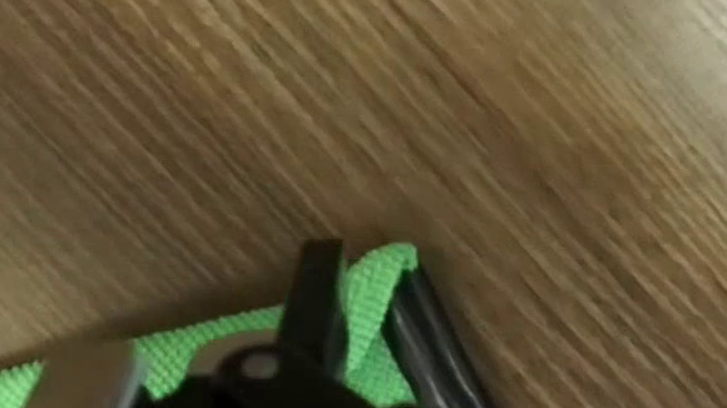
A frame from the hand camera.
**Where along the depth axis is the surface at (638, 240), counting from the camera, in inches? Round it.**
8 inches.

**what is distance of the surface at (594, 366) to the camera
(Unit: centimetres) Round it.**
22 centimetres.

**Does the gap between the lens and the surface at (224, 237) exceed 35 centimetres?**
No.

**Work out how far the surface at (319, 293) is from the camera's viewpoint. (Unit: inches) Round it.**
5 inches.

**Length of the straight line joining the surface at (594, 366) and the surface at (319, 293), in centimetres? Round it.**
10 centimetres.

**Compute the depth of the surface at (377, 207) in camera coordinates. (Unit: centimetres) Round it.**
21 centimetres.

